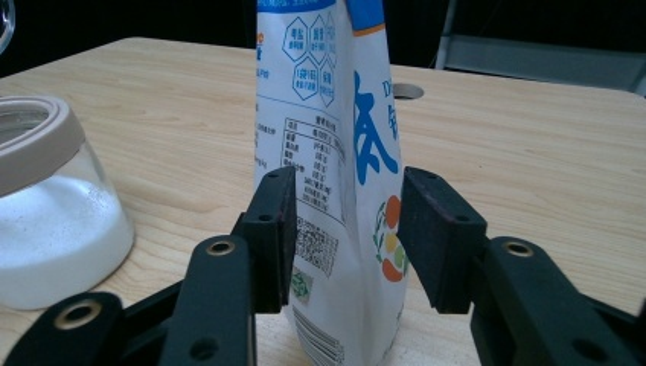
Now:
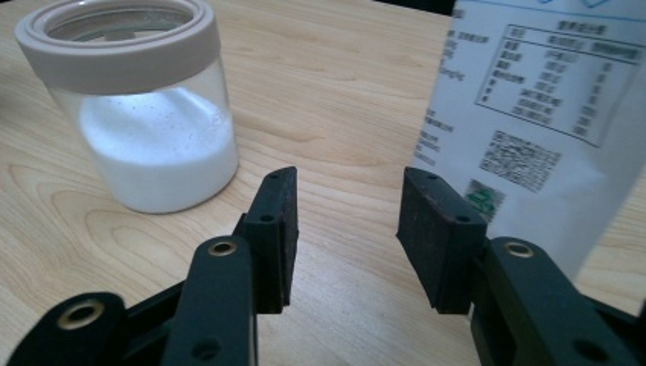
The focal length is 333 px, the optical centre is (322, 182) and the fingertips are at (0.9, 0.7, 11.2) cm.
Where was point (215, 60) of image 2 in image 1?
[82, 145]
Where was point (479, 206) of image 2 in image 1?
[297, 289]
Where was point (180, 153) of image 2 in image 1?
[48, 248]
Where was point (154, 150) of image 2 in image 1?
[20, 251]
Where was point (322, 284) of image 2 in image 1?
out of view
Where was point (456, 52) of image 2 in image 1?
[258, 142]
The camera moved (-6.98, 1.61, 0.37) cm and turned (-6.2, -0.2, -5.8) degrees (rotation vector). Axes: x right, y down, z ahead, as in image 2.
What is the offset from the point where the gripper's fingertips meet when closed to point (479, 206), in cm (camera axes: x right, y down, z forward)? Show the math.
Match in image 1: (297, 289)
Lens distortion: small
With the camera's turn undone = (297, 289) rotated by (6.2, 0.2, 5.8) degrees = (290, 248)
Shift in x = 290 − 479 = -189 px
Pixels from centre = 290 − 322 = -32 px
Depth = (focal length × move right − pixels from centre × move ahead) / shift = (333 × (-6.98) − (-32) × 0.37) / (-189) = (-2324.34 − (-11.84)) / (-189) = -2312.5 / (-189) = 12.2 cm
Right of the camera = (x − centre x) × depth / focal length = (479 − 322) × 12.2 / 333 = 5.8 cm
Down from the camera = (y − centre y) × depth / focal length = (206 − 182) × 12.2 / 333 = 0.9 cm
From the fingertips = (right, down, depth) − fingertips = (5.8, 0.9, 12.2) − (0.9, 0.7, 11.2) = (4.9, 0.2, 1.0) cm
Between the fingers? maybe
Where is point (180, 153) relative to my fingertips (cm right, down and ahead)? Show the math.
Match in image 1: (48, 248)
Lens distortion: small
With the camera's turn undone = (48, 248) rotated by (6.2, 0.2, 5.8) degrees = (50, 184)
Shift in x = 50 − 180 = -130 px
Pixels from centre = 50 − 322 = -272 px
Depth = (focal length × move right − pixels from centre × move ahead) / shift = (333 × (-6.98) − (-272) × 0.37) / (-130) = (-2324.34 − (-100.64)) / (-130) = -2223.7 / (-130) = 17.1 cm
Right of the camera = (x − centre x) × depth / focal length = (180 − 322) × 17.1 / 333 = -7.3 cm
Down from the camera = (y − centre y) × depth / focal length = (153 − 182) × 17.1 / 333 = -1.5 cm
From the fingertips = (right, down, depth) − fingertips = (-7.3, -1.5, 17.1) − (0.9, 0.7, 11.2) = (-8.2, -2.2, 5.9) cm
Between the fingers? no
